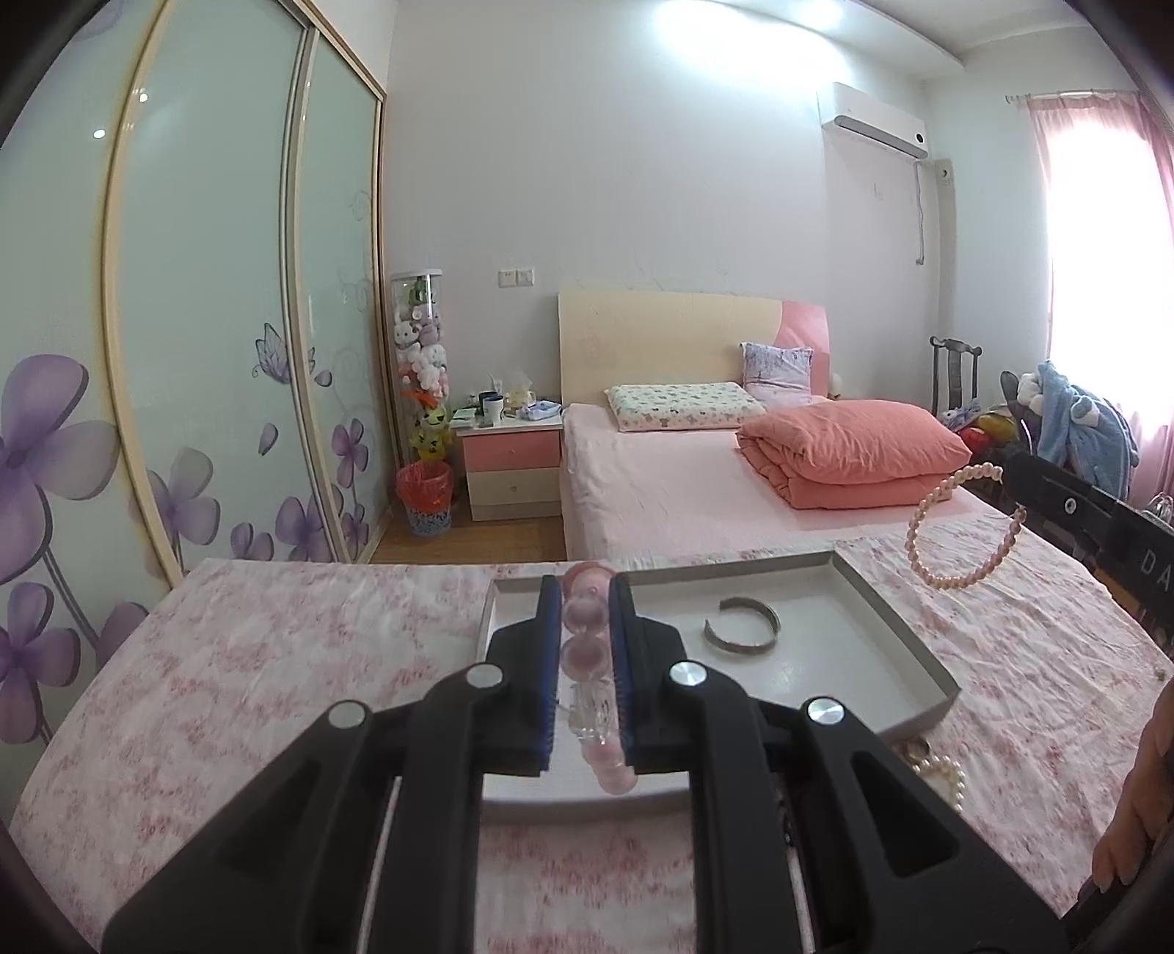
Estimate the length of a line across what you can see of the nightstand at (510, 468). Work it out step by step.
Actual size ~ 46.5 cm
Edge pixels: (507, 418), (514, 518)
Size in the image = sqrt((514 - 507)**2 + (518 - 418)**2) = 100 px
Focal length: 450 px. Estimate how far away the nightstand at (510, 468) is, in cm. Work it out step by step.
Distance from the camera = focal length * actual size / size in the image = 450 * 46.5 / 100 = 209.2 cm
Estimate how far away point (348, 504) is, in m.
1.627
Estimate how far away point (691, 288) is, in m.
2.115
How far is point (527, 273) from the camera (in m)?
2.024
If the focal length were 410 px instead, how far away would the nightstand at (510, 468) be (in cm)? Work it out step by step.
Distance from the camera = focal length * actual size / size in the image = 410 * 46.5 / 100 = 190.7 cm
